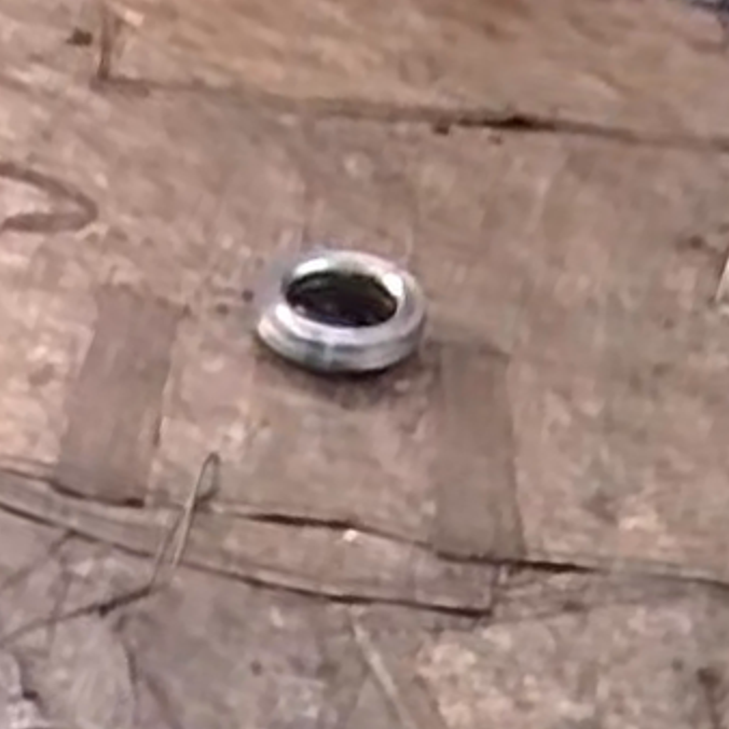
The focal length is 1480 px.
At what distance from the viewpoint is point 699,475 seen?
125.2cm

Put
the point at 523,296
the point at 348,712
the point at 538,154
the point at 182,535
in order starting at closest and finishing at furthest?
the point at 348,712 → the point at 182,535 → the point at 523,296 → the point at 538,154

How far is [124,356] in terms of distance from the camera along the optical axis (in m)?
1.27

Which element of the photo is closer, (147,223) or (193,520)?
(193,520)

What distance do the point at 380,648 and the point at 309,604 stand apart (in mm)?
65

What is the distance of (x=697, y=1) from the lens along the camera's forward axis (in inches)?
85.09

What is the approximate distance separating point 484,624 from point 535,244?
59.1cm

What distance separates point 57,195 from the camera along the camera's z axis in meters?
1.51

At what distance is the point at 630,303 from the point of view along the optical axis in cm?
144.2

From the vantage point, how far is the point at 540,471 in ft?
4.05

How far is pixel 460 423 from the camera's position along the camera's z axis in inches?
49.36

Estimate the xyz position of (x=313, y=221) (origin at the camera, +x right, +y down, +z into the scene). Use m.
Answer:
(-0.054, -0.149, 1.561)

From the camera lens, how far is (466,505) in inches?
47.70

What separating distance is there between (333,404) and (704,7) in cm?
115.0

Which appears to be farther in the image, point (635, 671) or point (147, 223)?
point (147, 223)

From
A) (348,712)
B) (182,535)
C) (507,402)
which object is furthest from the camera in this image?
(507,402)

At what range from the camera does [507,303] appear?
4.659 feet

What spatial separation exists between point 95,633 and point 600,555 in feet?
1.31

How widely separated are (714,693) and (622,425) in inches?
11.43

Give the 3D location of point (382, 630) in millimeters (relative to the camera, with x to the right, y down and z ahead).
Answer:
(13, 193, 1062)

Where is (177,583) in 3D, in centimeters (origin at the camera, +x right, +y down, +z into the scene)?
(-13.8, 16.2, 108.0)

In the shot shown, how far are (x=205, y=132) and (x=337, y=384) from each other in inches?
17.76

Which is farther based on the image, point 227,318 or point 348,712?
point 227,318
